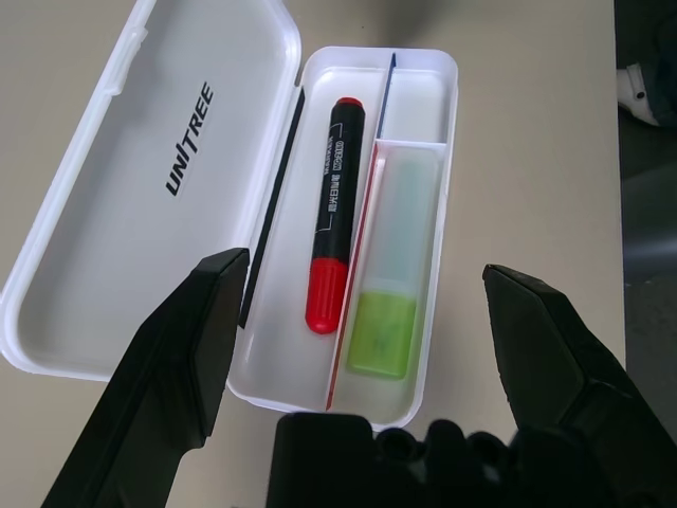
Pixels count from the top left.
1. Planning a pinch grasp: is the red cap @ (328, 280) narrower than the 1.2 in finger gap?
yes
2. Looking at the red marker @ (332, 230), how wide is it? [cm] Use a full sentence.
The red marker @ (332, 230) has a width of 1.7 cm.
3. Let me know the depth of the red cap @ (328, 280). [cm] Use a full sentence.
The distance between the lens and the red cap @ (328, 280) is 19.4 cm.
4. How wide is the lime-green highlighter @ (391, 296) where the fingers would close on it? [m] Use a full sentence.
The estimated width of the lime-green highlighter @ (391, 296) is 0.029 m.
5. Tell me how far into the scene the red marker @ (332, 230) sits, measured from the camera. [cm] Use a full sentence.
The red marker @ (332, 230) sits 20.1 cm from the camera.
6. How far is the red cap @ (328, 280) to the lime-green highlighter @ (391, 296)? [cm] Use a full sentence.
The distance separating the red cap @ (328, 280) and the lime-green highlighter @ (391, 296) is roughly 3.0 cm.
